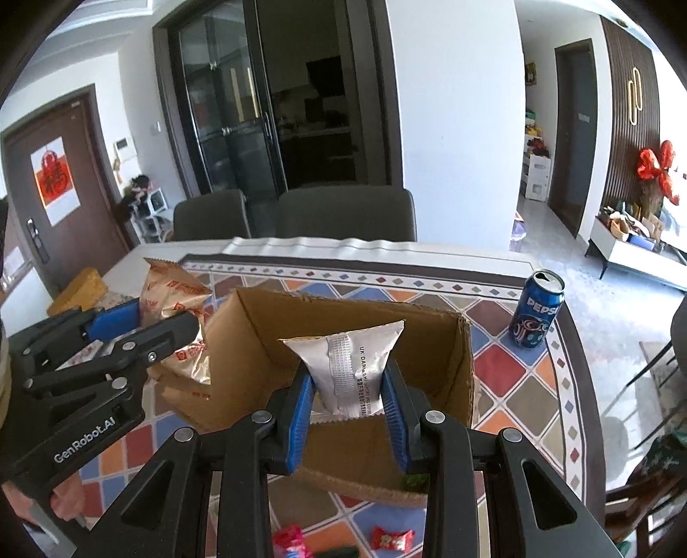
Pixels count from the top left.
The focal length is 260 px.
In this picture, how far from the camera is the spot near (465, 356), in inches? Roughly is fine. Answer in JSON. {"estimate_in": 7}
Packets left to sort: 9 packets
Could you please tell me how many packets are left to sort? There are 9 packets left to sort.
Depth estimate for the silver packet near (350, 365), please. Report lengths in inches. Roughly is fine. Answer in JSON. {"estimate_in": 4}
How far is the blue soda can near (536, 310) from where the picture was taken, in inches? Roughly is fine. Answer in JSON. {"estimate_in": 11}
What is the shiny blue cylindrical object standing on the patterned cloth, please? A Pepsi can
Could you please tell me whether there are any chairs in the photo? Yes, there are.
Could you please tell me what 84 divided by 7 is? It is 12.
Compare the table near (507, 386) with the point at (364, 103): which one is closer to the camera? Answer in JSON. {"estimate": "table near (507, 386)"}
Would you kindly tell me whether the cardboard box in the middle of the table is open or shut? The cardboard box is open at the top.
